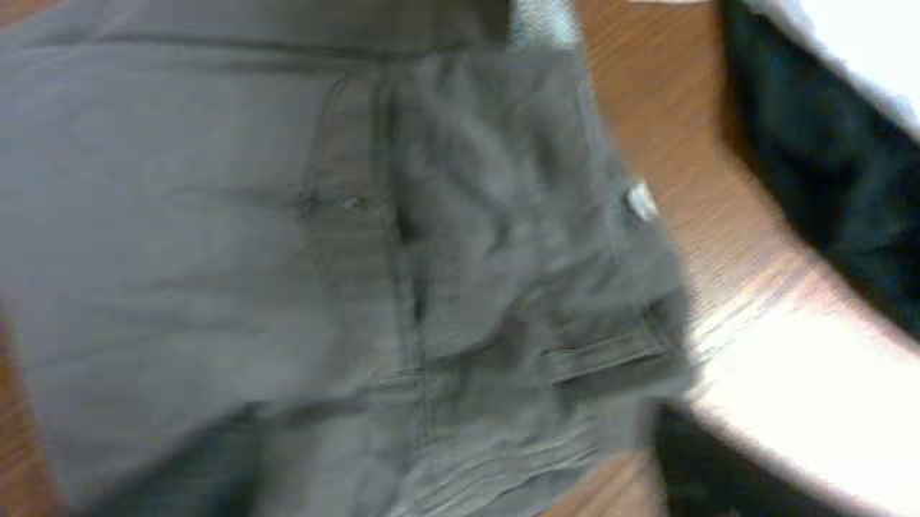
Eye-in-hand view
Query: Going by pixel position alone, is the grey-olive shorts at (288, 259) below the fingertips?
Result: no
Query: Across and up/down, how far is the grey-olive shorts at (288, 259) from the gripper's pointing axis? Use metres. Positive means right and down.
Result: (-0.084, 0.027)
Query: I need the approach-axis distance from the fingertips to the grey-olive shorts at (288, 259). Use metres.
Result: 0.132
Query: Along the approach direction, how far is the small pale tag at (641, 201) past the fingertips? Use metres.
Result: 0.176
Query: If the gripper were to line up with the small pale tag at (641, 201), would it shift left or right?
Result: right
